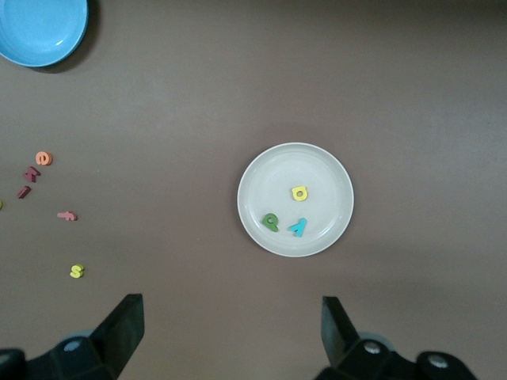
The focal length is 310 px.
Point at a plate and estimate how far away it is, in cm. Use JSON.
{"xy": [314, 211], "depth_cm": 54.4}
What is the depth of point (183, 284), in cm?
58.2
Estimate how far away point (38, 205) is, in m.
0.586
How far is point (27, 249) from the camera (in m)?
0.598
